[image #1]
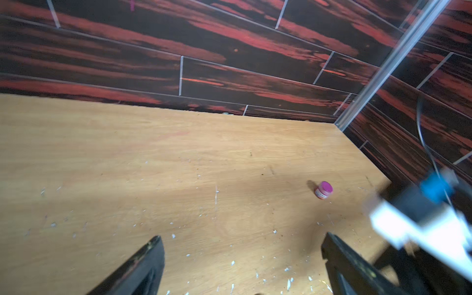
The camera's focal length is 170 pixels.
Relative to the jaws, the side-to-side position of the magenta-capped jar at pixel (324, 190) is 8.0in to the right.
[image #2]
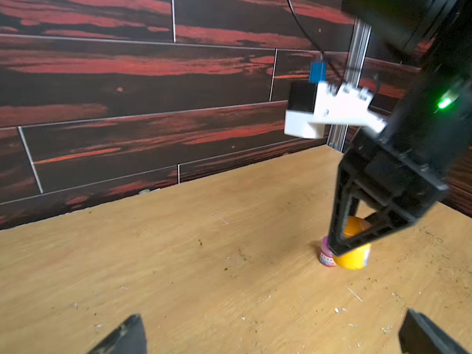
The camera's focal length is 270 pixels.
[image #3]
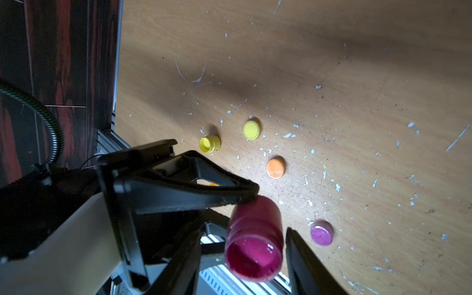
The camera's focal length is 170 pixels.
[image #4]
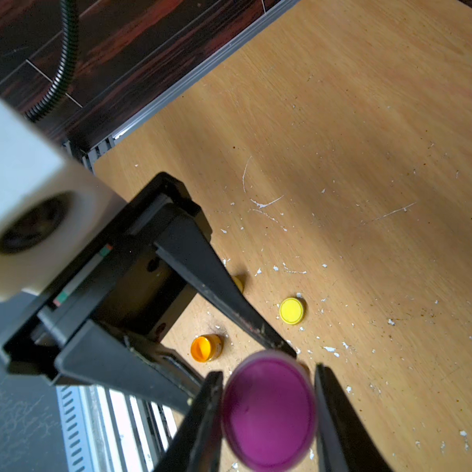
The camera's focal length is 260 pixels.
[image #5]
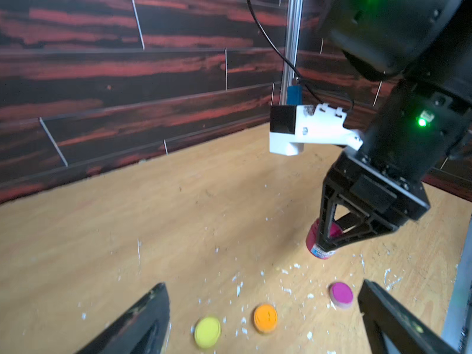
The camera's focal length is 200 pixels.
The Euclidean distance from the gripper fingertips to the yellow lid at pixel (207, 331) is 8.5in.
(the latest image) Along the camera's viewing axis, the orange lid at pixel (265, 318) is 10.5in out.
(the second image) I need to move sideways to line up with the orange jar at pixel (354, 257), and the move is 2.8in to the right.
